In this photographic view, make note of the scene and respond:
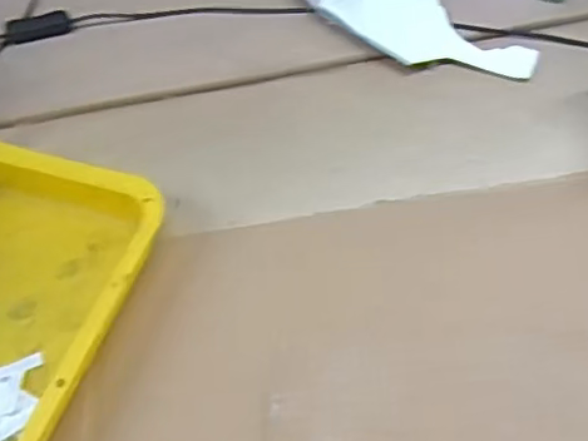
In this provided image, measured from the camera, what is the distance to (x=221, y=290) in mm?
544

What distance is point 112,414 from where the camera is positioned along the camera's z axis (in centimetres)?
51.4

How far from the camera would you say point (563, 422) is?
18.17 inches

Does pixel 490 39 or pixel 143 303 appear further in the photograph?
pixel 490 39

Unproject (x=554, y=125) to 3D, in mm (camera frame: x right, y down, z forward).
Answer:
(217, -79, 588)

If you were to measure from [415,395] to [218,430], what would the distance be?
0.422ft

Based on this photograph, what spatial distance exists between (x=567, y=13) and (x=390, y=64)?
168 millimetres

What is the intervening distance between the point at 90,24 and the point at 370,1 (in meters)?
0.265

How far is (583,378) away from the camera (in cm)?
47.1

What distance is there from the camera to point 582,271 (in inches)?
19.88

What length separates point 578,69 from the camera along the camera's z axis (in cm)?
59.1

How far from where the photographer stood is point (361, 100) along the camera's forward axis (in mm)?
628

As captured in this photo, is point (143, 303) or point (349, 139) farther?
point (349, 139)

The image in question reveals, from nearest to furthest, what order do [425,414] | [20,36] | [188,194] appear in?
[425,414] < [188,194] < [20,36]

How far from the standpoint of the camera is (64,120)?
26.11 inches

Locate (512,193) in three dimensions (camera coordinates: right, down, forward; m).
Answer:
(0.166, -0.021, 0.543)

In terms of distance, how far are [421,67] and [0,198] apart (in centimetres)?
36.2

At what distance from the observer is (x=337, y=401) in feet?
1.583

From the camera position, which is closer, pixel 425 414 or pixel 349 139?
pixel 425 414

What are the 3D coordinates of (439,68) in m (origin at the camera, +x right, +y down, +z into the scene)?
(0.128, -0.134, 0.624)

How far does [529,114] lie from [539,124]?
0.040 feet

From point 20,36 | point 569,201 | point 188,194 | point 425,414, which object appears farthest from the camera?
point 20,36

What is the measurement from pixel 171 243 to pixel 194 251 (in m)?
0.019
